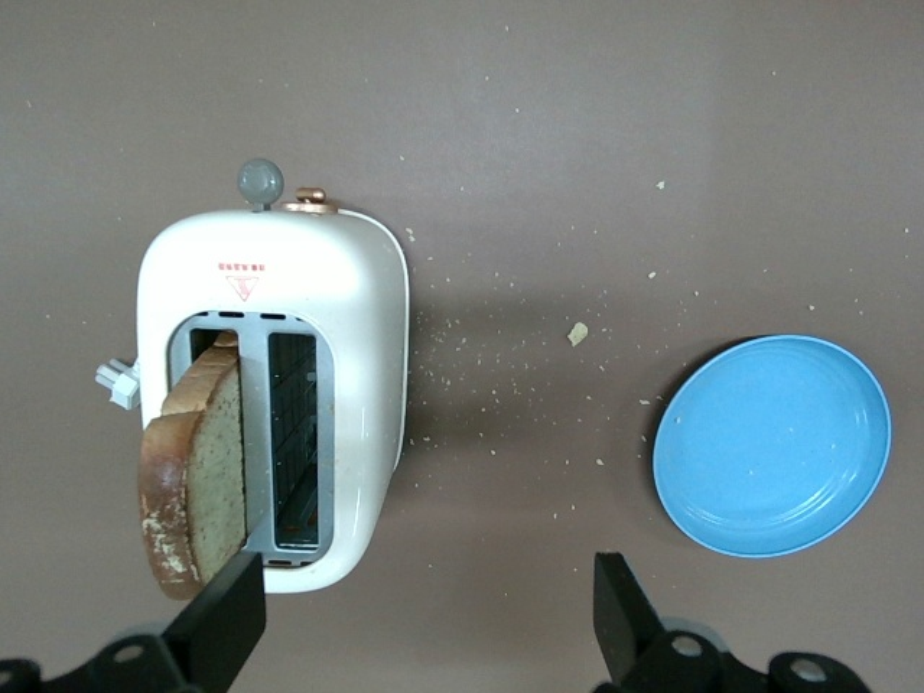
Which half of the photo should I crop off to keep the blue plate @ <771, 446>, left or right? left
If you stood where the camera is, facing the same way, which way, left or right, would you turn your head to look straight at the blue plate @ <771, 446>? right
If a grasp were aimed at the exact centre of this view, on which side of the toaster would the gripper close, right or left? right
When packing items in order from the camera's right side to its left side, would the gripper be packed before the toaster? yes
